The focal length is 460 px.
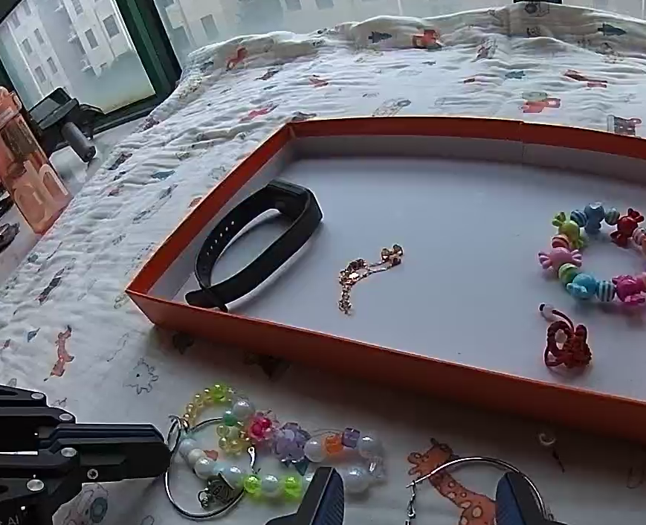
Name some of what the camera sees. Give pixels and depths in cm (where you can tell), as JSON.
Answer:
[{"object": "colourful candy bracelet", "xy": [603, 259]}, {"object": "thin gold chain", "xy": [363, 271]}, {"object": "orange water bottle", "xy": [18, 166]}, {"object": "orange tray", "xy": [415, 367], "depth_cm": 16.0}, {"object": "black watch band", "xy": [259, 253]}, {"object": "red knot charm", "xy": [567, 345], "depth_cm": 15.8}]

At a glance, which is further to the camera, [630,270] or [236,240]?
[236,240]

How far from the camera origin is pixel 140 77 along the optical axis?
31.52 inches

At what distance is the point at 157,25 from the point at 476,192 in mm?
693

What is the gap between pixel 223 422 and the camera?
19.5 centimetres

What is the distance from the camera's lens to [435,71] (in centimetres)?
43.5

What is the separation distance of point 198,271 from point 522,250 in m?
0.180

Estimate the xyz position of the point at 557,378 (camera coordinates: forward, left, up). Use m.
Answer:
(0.158, -0.092, -0.044)

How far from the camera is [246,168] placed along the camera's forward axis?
33.2 cm

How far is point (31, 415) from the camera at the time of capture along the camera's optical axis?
17.3 centimetres

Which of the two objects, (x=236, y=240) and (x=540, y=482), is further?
(x=236, y=240)

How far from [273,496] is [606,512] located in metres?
0.125

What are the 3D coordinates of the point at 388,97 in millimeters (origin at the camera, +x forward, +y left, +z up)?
(415, -55, 159)

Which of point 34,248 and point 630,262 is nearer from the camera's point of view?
point 630,262

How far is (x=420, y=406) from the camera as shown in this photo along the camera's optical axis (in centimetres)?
17.1

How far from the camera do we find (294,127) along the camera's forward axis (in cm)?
36.0

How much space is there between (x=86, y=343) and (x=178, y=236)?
0.099 m

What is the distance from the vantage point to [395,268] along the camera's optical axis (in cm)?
23.5
